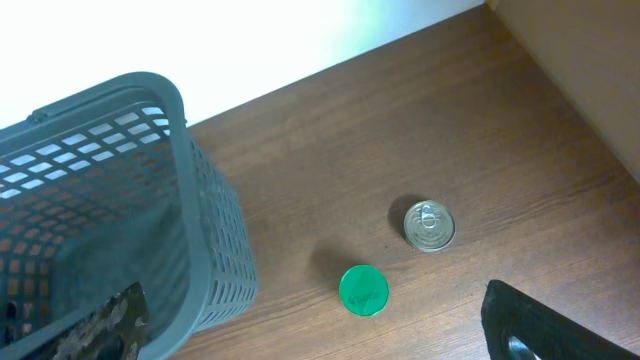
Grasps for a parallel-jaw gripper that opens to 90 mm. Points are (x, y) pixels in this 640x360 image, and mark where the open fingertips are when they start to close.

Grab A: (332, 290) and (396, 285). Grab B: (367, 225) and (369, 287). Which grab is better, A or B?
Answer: A

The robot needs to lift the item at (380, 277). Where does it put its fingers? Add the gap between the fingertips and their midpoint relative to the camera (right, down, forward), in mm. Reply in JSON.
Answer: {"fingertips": [[340, 310], [388, 272]], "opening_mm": 86, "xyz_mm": [66, 157, 453]}

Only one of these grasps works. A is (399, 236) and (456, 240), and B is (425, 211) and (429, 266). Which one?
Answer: A

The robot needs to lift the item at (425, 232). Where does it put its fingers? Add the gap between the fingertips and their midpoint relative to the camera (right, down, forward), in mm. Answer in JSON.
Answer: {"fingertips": [[402, 213], [453, 245]], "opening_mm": 90, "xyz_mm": [174, 80, 514]}

